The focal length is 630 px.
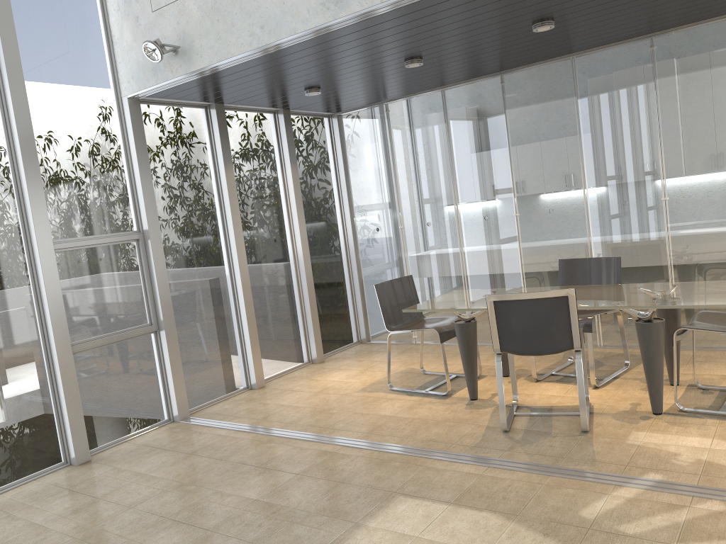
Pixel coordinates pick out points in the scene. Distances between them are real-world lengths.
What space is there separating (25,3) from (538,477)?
4663 millimetres

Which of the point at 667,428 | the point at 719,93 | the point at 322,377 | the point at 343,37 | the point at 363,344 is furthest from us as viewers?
the point at 363,344

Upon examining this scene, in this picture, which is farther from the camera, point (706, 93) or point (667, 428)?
point (706, 93)

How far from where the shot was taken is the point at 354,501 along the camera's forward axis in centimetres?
340

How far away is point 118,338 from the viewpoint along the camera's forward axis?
4.93 m

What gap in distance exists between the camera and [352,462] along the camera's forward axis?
393 cm

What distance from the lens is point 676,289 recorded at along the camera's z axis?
4.33 m

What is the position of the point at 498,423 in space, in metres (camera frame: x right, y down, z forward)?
(0.92, 1.03, 4.28)

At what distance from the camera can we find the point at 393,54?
4.77m

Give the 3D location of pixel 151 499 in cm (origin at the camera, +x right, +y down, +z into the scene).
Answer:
(-127, 137, 377)

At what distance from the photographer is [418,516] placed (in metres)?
3.15

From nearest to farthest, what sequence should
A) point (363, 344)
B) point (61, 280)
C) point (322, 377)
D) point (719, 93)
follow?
1. point (61, 280)
2. point (719, 93)
3. point (322, 377)
4. point (363, 344)

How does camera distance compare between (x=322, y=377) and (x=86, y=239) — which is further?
(x=322, y=377)

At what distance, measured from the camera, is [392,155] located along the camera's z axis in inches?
270

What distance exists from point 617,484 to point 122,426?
365 centimetres

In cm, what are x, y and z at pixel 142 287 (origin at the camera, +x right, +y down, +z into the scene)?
(-181, 13, 517)

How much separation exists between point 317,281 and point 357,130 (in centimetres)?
177

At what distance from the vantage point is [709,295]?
13.1 ft

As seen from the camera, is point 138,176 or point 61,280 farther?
point 138,176

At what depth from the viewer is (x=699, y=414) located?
400cm

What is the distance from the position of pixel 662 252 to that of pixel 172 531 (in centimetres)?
445

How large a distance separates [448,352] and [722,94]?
334 centimetres

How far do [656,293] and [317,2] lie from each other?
2.92 m
